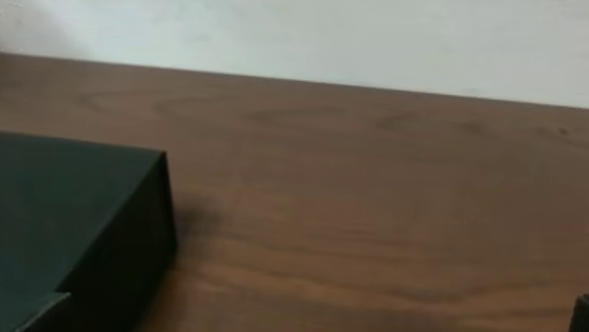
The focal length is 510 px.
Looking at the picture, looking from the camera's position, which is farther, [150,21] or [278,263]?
[150,21]

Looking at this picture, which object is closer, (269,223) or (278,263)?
(278,263)

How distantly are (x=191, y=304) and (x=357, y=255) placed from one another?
0.383ft

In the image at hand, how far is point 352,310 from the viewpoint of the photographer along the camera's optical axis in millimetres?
320

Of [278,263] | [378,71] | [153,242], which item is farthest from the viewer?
[378,71]

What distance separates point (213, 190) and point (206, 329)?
14.1 cm

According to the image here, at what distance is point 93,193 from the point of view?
11.11 inches

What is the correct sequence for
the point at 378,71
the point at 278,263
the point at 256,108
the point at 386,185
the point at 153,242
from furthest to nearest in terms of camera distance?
the point at 378,71, the point at 256,108, the point at 386,185, the point at 278,263, the point at 153,242

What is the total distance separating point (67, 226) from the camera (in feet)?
0.854

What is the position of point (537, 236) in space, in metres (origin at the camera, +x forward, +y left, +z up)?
(0.381, -0.185, -0.053)

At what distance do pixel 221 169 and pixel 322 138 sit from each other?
4.31 inches

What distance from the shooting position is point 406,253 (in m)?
0.364

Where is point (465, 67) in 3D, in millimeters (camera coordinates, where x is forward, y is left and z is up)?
(575, -196, 113)

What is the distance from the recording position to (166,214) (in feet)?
1.089

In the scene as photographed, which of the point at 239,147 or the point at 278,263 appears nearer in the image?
the point at 278,263

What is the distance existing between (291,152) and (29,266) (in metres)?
0.273

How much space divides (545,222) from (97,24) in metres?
0.542

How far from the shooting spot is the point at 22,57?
0.659 meters

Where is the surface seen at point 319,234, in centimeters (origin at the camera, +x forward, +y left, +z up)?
(37.9, -1.9, -5.0)

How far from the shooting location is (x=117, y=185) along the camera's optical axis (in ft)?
0.947

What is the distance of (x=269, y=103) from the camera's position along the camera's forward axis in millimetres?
565

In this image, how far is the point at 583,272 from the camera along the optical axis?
34.8 centimetres

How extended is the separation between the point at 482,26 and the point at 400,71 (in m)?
0.103
